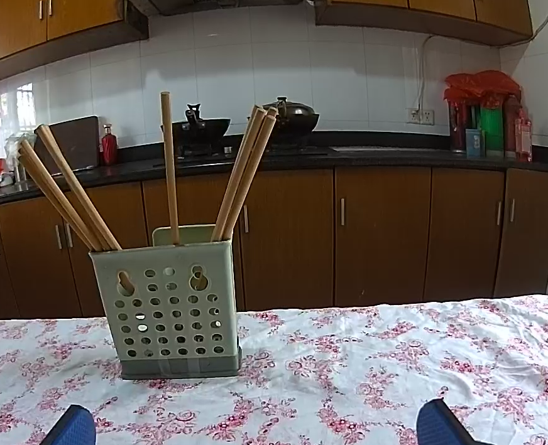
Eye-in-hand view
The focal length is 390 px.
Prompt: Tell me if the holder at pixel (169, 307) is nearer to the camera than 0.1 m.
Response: No

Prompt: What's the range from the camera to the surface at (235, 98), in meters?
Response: Around 1.899 m

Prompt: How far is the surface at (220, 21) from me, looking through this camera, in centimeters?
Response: Around 181.3 cm

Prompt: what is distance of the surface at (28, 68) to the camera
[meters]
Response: Around 1.745 m

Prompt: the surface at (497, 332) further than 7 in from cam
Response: Yes

